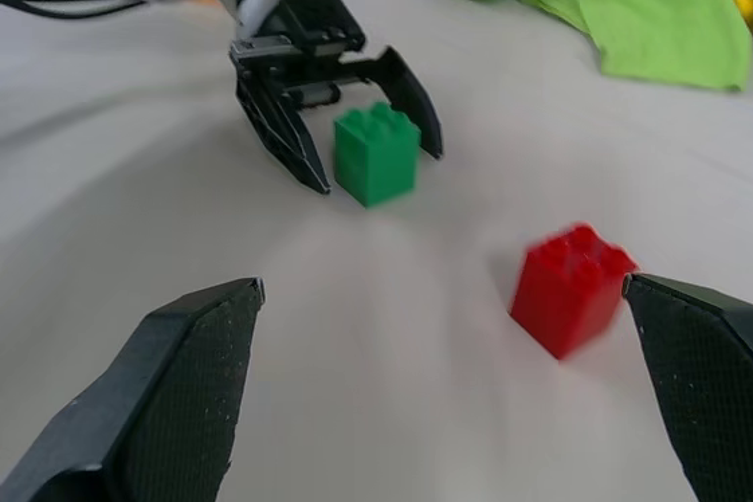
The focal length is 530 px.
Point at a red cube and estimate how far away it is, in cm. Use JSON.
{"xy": [571, 279], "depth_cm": 19.1}
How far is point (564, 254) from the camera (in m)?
0.196
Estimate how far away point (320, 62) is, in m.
0.308
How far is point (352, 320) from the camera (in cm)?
22.2
